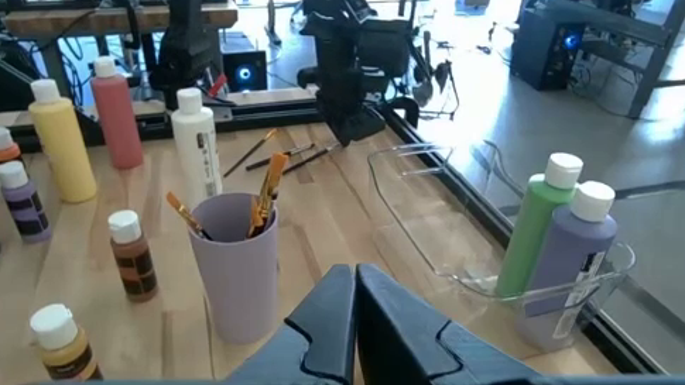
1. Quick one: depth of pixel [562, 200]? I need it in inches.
15.9
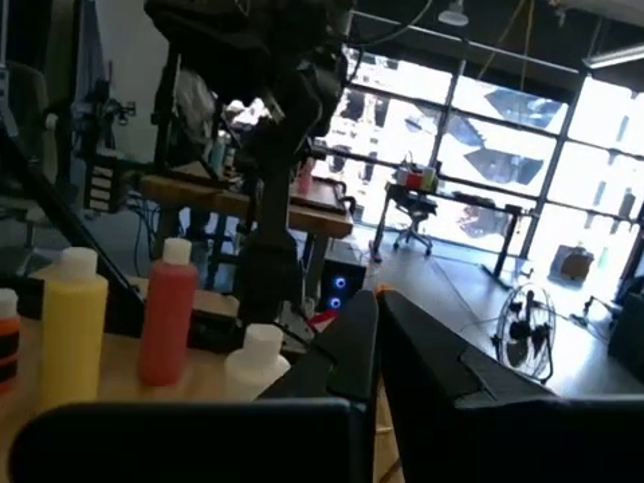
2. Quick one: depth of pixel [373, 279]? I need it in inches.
139.6
